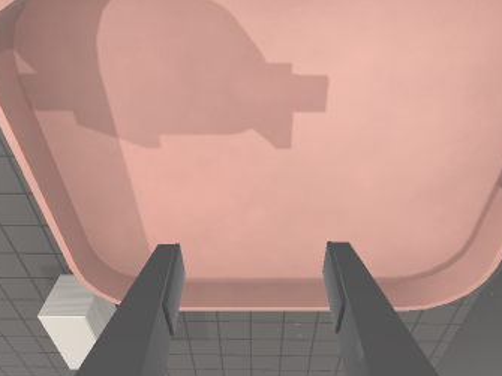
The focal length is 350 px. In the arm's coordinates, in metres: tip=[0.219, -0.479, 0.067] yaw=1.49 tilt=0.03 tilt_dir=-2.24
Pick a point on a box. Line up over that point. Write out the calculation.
Box: pixel (73, 318)
Spot straight below the gripper: (255, 167)
Error right in the image ≈ -0.112 m
Error up in the image ≈ -0.093 m
Image right, in the arm's axes = (cos(yaw), sin(yaw)) = (cos(1.49), sin(1.49)) = (0.081, 0.997)
Image up, in the arm's axes = (-sin(yaw), cos(yaw)) = (-0.997, 0.081)
Move = error right · image right + error up · image up = -0.112 · (0.081, 0.997) + (-0.093) · (-0.997, 0.081) = (0.084, -0.119) m
Goal = tip + move = (0.219, -0.479) + (0.084, -0.119) = (0.303, -0.598) m
Distance to move = √(0.084² + (-0.119)²) = 0.146 m
Already lined up (within 0.02 m)? 0.146 ≥ 0.02, so no
